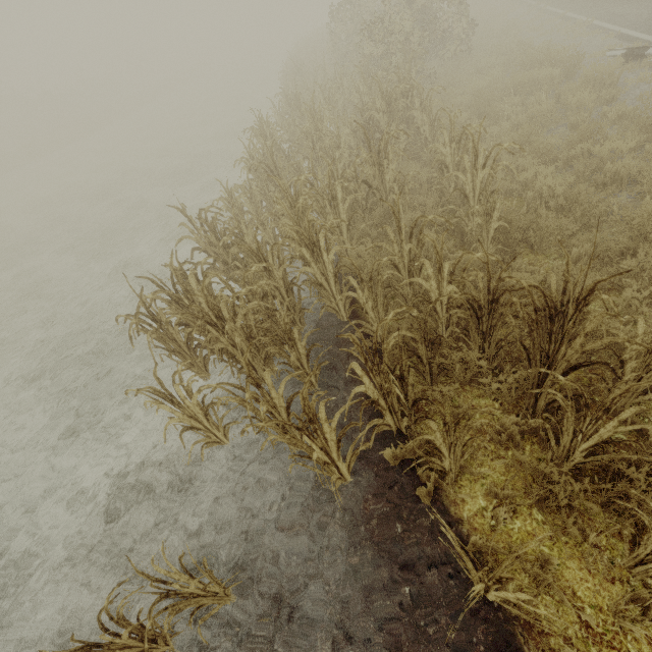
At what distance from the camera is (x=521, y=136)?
6781 millimetres

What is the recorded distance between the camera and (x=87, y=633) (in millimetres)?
3330

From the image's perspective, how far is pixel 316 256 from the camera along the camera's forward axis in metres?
4.42

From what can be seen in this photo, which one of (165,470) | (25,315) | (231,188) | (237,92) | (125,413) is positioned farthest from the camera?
(237,92)

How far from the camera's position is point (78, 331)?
25.1 ft

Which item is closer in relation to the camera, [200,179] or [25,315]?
[25,315]

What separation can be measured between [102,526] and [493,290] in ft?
17.4

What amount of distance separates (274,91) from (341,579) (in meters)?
30.2

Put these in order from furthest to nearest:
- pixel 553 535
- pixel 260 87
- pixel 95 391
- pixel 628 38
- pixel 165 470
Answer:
pixel 260 87
pixel 628 38
pixel 95 391
pixel 165 470
pixel 553 535

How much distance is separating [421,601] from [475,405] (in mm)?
1931

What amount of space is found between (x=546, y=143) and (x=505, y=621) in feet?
24.4

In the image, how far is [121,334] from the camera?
7.04 m

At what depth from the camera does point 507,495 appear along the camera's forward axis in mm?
2934

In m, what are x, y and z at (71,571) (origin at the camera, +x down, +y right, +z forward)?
(2.88, -2.99, 3.83)

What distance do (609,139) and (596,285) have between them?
6.25 meters

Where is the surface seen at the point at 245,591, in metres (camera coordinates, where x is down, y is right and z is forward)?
(2.58, -0.79, 3.16)

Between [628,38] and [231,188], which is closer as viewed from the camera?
[231,188]

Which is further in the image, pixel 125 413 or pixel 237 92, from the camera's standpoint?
pixel 237 92

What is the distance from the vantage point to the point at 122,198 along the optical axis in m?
14.9

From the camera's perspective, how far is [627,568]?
2512mm

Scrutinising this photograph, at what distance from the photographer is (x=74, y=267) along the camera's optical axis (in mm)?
10555
